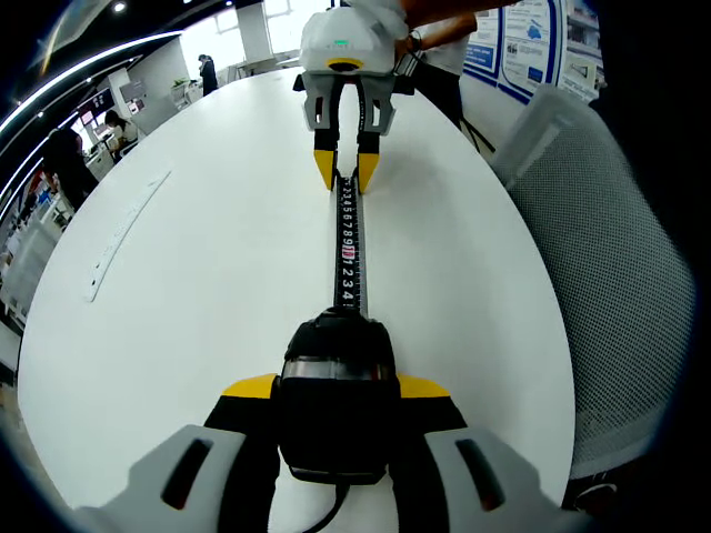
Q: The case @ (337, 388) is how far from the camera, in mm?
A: Estimated at 70 mm.
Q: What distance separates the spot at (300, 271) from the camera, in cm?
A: About 19.5 cm from the camera.
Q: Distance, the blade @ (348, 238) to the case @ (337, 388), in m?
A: 0.155 m or so.
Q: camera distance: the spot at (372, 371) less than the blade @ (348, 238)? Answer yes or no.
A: yes
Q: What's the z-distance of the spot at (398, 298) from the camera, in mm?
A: It's about 177 mm away.
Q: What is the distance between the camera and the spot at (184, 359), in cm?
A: It's about 15.1 cm away.
